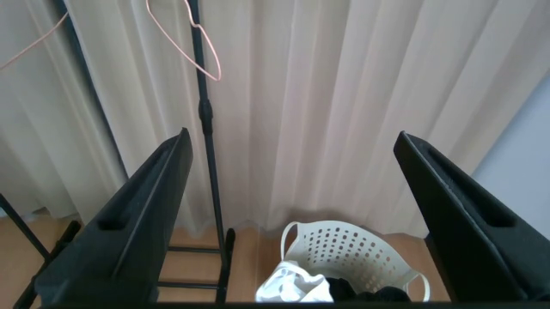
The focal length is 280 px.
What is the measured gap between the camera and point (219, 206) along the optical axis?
91.7 cm

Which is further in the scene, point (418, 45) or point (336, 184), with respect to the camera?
point (336, 184)

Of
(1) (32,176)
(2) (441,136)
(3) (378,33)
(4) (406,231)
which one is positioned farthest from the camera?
(4) (406,231)

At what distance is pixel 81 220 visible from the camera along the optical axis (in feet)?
4.533

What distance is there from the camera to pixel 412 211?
128.9cm

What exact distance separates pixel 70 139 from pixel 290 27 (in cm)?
89.7

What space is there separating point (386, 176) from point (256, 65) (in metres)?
0.688

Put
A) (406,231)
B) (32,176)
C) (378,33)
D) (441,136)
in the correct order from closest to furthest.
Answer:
(378,33) < (441,136) < (32,176) < (406,231)

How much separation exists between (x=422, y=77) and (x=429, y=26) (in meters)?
0.154

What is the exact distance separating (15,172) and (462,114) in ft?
5.709

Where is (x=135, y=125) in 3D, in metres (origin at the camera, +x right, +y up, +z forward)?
(-0.478, 0.103, 0.982)

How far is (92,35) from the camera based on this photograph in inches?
30.22

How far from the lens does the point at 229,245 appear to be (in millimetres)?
1305

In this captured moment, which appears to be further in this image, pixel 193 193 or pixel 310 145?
pixel 193 193

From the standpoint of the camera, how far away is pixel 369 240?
1.054 metres

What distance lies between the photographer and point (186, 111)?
97.4cm

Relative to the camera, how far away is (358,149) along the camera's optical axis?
1047 mm

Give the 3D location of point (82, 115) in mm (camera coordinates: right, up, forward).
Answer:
(-633, 133, 930)

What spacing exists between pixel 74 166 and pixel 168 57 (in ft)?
2.125

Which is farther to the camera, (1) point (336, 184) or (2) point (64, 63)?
(1) point (336, 184)

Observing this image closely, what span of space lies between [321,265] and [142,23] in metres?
1.099

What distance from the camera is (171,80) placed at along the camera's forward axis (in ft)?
2.856

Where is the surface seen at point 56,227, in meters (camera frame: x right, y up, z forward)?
(-1.042, -0.348, 1.348)
